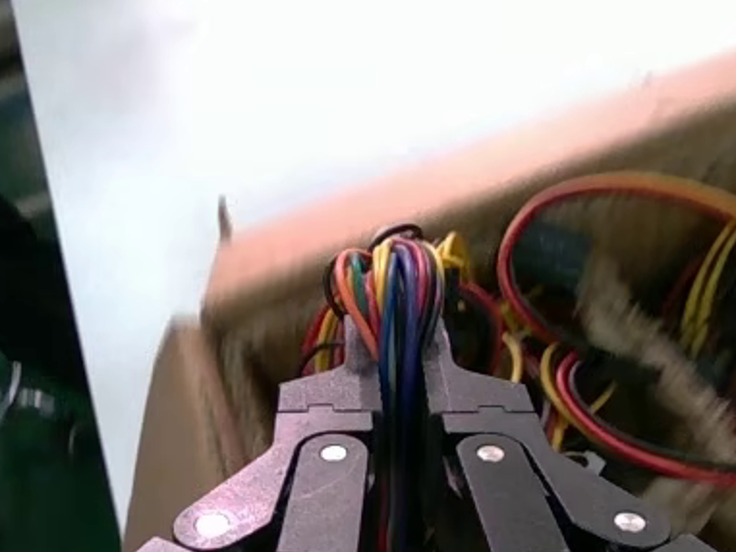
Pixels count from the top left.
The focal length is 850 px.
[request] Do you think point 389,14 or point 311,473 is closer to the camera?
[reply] point 311,473
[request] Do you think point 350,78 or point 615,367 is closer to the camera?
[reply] point 615,367
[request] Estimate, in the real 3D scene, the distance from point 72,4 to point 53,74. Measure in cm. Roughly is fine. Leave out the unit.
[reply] 10
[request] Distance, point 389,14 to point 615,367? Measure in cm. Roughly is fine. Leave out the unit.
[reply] 55
